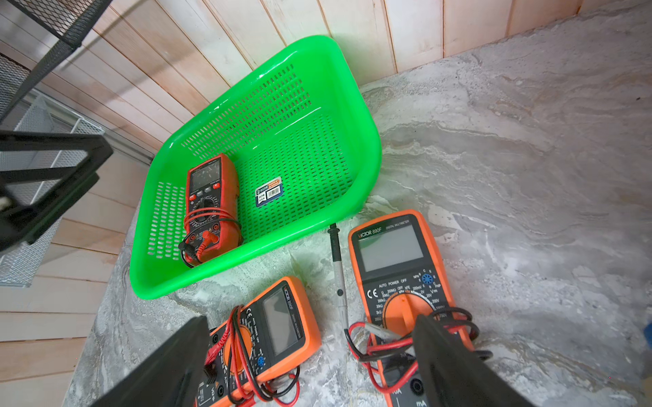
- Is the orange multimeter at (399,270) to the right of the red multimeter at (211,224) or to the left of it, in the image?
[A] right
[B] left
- [A] right
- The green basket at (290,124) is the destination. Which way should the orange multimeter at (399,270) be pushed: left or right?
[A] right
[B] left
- [B] left
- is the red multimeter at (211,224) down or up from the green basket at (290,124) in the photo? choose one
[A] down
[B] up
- [A] down
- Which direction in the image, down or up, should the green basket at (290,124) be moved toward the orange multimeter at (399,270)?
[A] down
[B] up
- [A] down
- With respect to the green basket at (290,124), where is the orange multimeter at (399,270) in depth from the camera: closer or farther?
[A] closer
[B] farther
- [A] closer
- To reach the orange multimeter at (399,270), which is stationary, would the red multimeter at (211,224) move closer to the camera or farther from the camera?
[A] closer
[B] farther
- [A] closer
